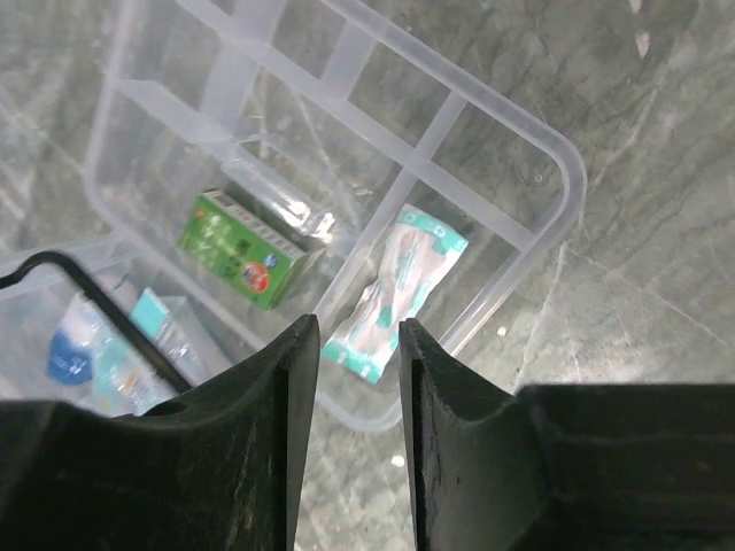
From the viewpoint of this photo, the surface at x=430, y=161 is 18.8 centimeters away.
From the viewpoint of this photo, the surface at x=279, y=176 is 21.9 centimeters away.
From the viewpoint of this photo, the surface at x=330, y=371 is 24.2 centimeters away.
From the viewpoint of this photo, the surface at x=246, y=367 is 10.2 centimeters away.
From the viewpoint of this photo, the surface at x=573, y=242 is 17.6 centimeters away.
